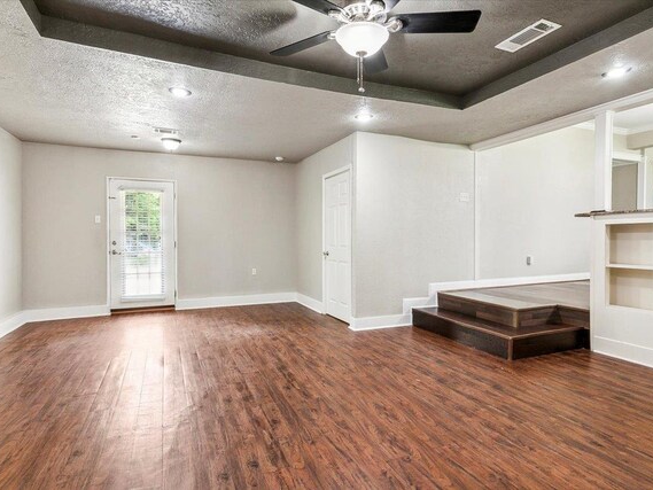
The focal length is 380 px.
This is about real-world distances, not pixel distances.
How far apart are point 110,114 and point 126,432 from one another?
341cm

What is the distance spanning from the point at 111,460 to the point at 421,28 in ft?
9.90

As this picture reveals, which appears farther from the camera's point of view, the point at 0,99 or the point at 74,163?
the point at 74,163

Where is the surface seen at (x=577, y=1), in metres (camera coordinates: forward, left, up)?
(2.45, -1.63, 1.58)

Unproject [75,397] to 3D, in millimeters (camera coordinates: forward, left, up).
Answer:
(2941, 1895, -1153)

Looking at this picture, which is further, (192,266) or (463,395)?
(192,266)

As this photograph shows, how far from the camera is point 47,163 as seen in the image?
18.8ft

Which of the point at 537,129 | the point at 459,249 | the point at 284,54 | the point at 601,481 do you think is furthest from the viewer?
the point at 459,249

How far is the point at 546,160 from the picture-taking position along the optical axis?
6176mm

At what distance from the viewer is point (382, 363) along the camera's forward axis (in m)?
3.63

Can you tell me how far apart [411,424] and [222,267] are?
4.96m

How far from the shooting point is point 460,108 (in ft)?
13.5

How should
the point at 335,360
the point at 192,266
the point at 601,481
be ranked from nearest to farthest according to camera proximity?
the point at 601,481 → the point at 335,360 → the point at 192,266

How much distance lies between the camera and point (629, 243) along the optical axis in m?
3.75

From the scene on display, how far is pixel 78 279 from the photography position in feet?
19.4

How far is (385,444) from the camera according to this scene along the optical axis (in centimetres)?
220

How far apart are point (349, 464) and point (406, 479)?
31 centimetres

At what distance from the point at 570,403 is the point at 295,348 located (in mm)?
2550

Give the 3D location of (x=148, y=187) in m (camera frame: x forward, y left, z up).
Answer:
(6.29, 2.88, 0.93)

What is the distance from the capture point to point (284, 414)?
2.60 metres

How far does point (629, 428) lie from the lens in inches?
90.9

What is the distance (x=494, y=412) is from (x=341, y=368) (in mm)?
1357

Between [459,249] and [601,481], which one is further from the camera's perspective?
[459,249]
